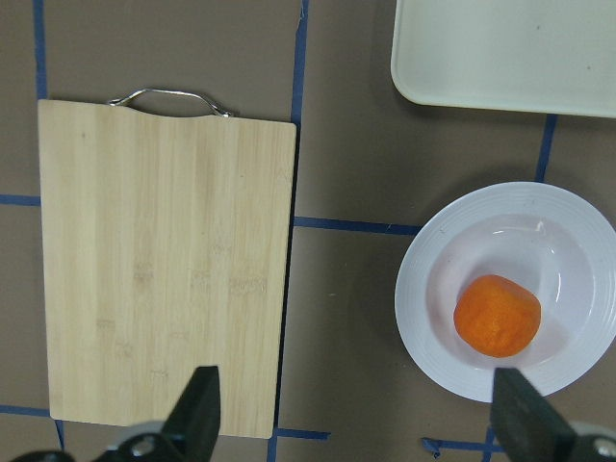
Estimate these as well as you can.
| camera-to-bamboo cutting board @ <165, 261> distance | 44.7cm |
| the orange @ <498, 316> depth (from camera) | 39.7cm |
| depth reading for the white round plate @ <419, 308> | 43.6cm |
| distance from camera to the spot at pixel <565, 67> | 41.2cm |
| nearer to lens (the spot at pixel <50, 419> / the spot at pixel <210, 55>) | the spot at pixel <210, 55> |
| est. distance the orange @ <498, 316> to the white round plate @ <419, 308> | 7.2cm |
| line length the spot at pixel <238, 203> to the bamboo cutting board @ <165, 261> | 9.5cm |
